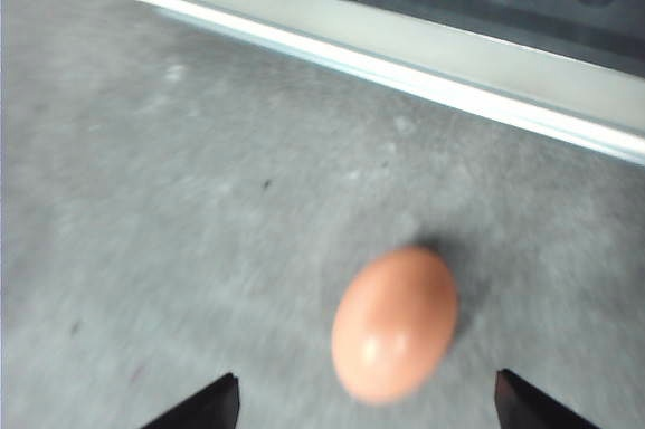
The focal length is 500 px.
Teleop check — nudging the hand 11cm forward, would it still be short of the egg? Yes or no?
no

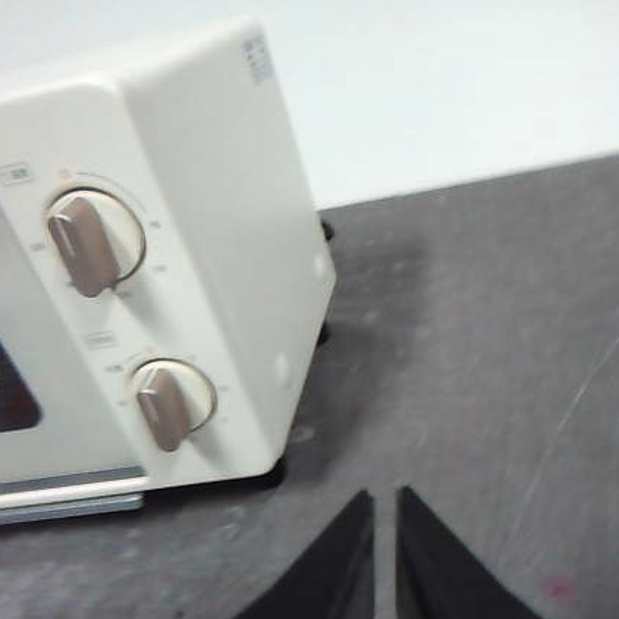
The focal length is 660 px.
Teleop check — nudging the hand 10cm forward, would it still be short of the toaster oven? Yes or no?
yes

